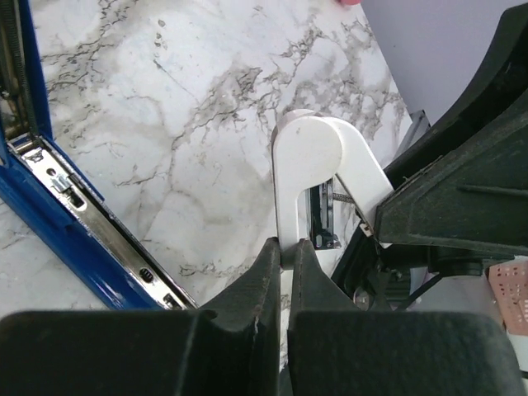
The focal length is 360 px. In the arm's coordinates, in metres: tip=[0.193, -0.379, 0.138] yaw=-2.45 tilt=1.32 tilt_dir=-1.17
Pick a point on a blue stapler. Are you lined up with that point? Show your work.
Blue stapler: at (25, 168)
Going straight down, the gripper lands at: (171, 268)
Offset right in the image ≈ -0.078 m
Offset up in the image ≈ 0.037 m
Image right, in the arm's axes = (cos(yaw), sin(yaw)) = (cos(-2.45), sin(-2.45)) = (-0.770, -0.638)
Image up, in the arm's axes = (-sin(yaw), cos(yaw)) = (0.638, -0.770)
Move = offset right · image right + offset up · image up = -0.078 · (-0.770, -0.638) + 0.037 · (0.638, -0.770) = (0.084, 0.021) m
New position = tip + move = (0.193, -0.379) + (0.084, 0.021) = (0.277, -0.358) m
Distance to move = √(0.084² + 0.021²) = 0.087 m
Lined up (within 0.02 m)? 0.087 ≥ 0.02, so no
